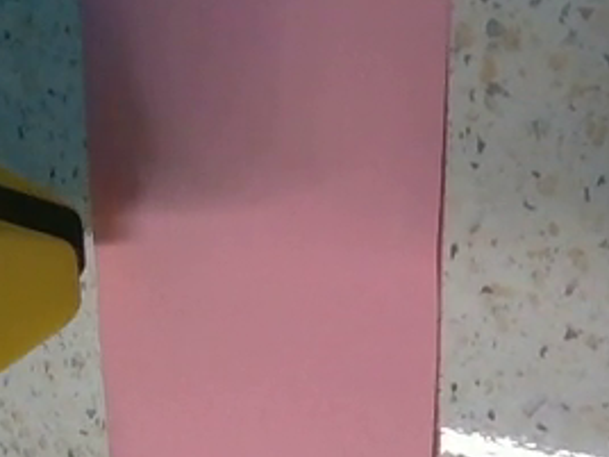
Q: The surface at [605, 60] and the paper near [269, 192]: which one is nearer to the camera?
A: The surface at [605, 60].
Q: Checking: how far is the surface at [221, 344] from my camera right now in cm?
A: 19.7 cm.
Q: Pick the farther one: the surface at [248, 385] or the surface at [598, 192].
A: The surface at [248, 385].
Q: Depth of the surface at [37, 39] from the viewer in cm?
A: 22.4 cm.
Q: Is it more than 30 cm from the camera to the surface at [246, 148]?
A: No.
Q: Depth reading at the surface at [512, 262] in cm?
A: 14.5 cm.
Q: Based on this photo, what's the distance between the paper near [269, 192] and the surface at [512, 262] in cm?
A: 5.5 cm.
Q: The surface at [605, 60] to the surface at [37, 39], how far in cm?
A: 14.4 cm.
